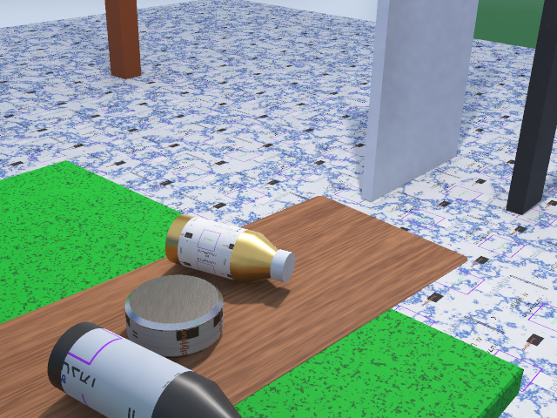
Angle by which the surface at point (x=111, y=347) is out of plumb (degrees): 89°
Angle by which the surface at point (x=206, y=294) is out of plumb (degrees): 90°
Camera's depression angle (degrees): 26°
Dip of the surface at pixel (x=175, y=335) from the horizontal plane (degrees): 90°
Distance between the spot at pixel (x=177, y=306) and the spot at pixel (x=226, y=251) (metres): 0.095 m
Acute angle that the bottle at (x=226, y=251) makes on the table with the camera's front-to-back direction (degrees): 65°
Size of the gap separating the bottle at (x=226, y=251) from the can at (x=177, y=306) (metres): 0.039 m
